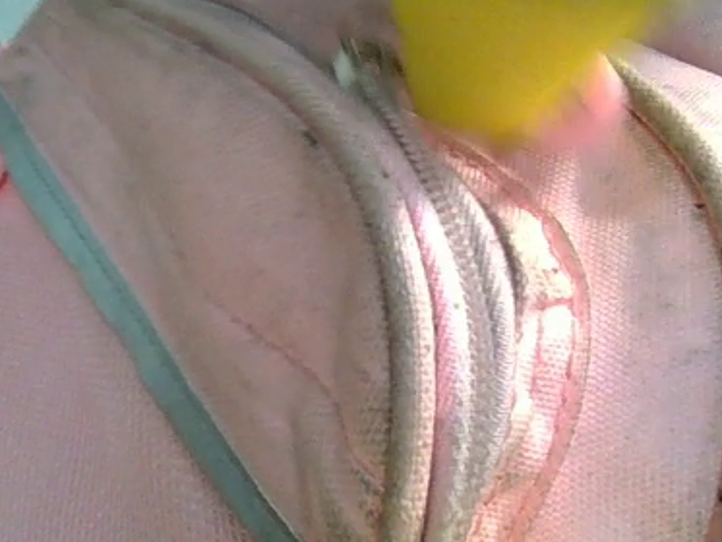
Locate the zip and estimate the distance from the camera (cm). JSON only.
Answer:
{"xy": [479, 370], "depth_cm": 8.5}

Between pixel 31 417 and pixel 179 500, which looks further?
pixel 31 417

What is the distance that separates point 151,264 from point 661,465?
0.077m

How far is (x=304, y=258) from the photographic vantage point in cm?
9.7

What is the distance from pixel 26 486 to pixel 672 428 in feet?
0.329

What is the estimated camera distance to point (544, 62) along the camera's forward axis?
96mm

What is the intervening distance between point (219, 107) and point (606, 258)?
0.059 meters

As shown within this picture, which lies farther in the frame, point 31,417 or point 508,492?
point 31,417

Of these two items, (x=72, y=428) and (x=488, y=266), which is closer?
(x=488, y=266)

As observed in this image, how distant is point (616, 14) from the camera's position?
86 millimetres

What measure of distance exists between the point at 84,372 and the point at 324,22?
2.66 inches

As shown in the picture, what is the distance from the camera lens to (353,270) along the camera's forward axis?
0.092m

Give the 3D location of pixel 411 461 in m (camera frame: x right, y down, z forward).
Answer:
(0.005, 0.020, 0.080)

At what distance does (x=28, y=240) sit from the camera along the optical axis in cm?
13.8

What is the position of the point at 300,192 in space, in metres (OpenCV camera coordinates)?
(-0.008, -0.010, 0.100)

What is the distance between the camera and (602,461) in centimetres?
9.6

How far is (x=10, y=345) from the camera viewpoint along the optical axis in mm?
135

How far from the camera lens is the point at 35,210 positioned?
138 millimetres
